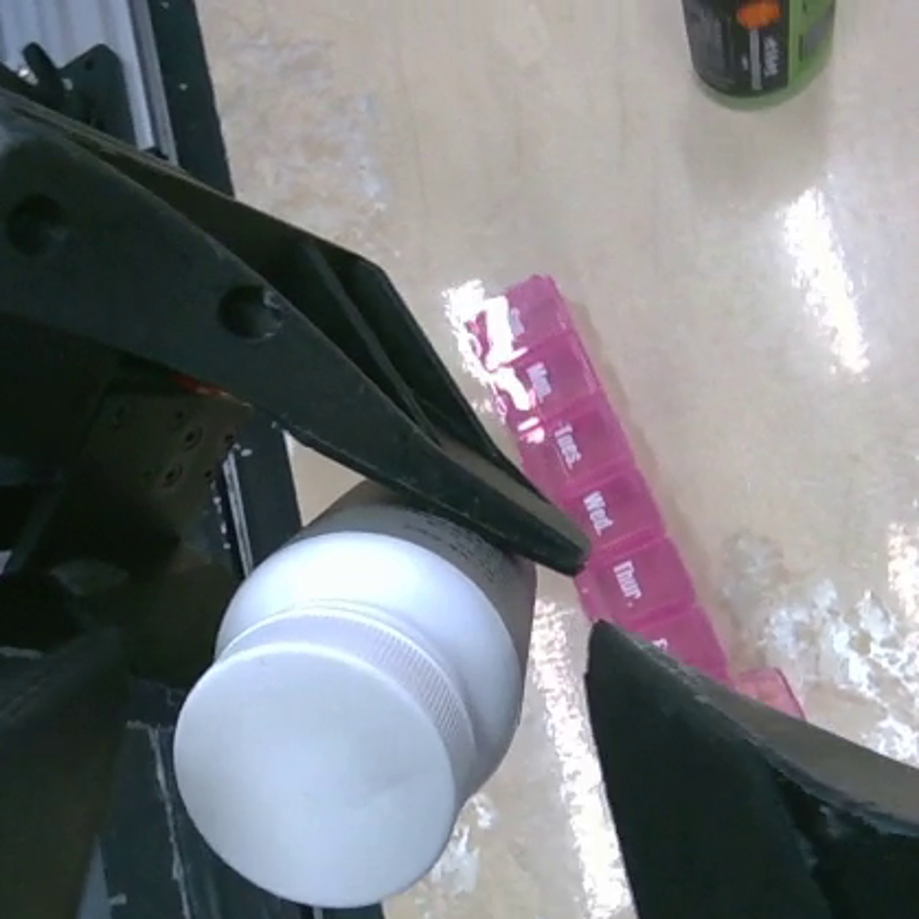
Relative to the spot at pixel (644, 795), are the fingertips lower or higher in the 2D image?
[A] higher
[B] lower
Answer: [A] higher
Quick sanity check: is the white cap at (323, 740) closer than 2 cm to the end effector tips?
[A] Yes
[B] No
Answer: [B] No
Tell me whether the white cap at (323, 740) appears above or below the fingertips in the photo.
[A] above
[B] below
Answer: [B] below
